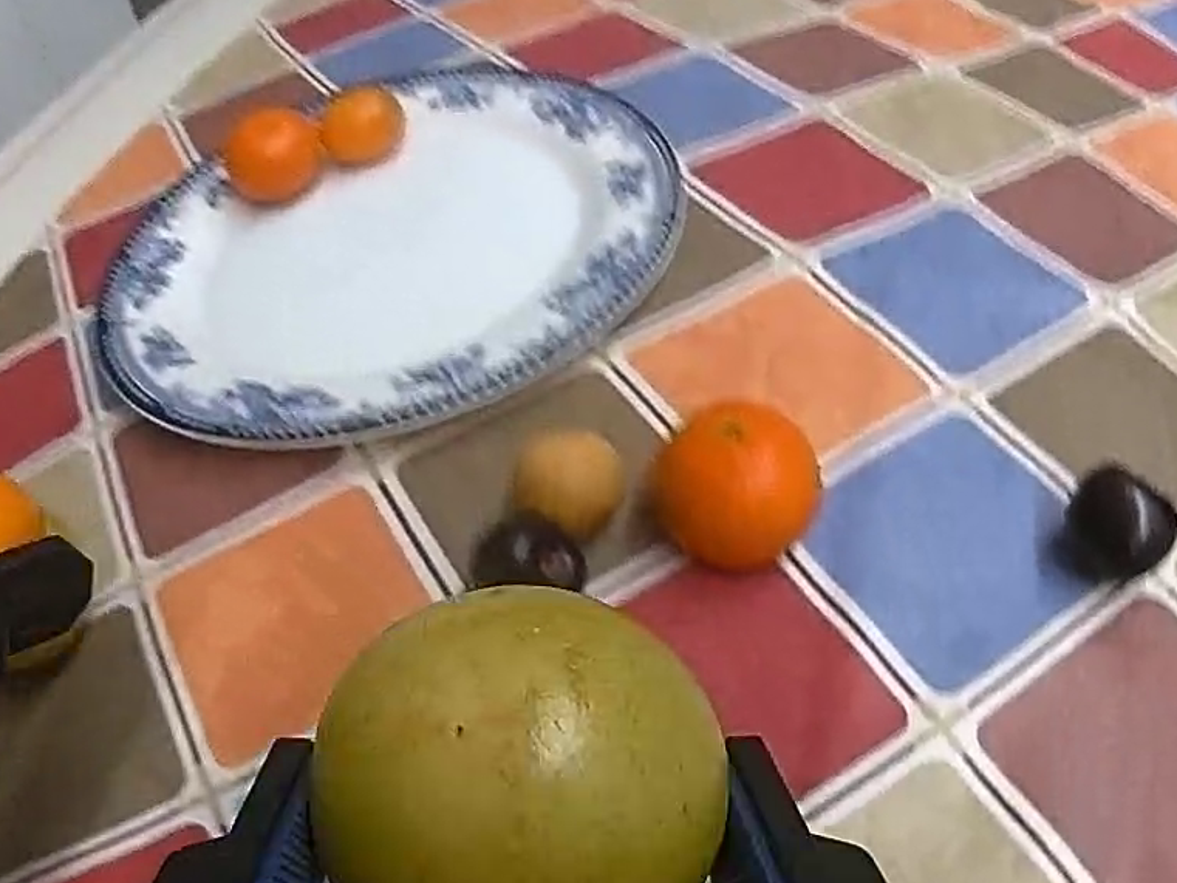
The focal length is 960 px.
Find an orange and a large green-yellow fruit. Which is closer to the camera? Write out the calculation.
Orange: pixel (738, 477), depth ≈ 21.1 cm
Large green-yellow fruit: pixel (515, 763), depth ≈ 8.8 cm
Compare the depths: 8.8 < 21.1
Answer: large green-yellow fruit
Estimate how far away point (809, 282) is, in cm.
28.8
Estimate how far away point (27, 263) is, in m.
0.388
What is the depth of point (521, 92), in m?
0.371
